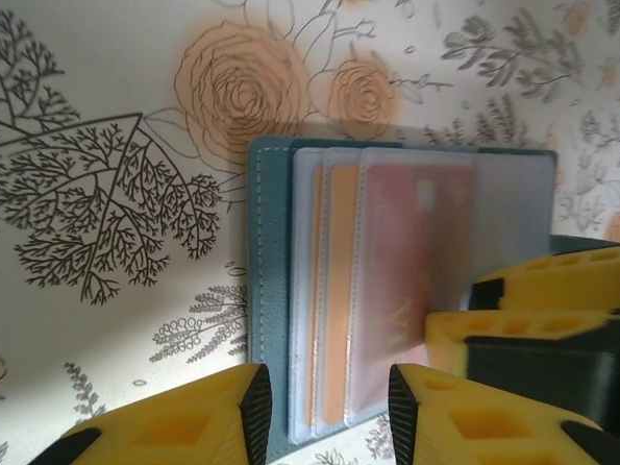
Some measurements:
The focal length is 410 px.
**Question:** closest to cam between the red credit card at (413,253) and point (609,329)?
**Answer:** point (609,329)

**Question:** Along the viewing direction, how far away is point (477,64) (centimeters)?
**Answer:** 16.2 centimeters

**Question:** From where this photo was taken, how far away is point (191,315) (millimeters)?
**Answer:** 115 millimeters

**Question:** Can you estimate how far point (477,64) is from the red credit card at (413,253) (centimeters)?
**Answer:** 8.5 centimeters

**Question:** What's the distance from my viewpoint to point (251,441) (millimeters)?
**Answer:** 76 millimeters

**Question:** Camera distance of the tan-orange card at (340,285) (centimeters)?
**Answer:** 12.8 centimeters

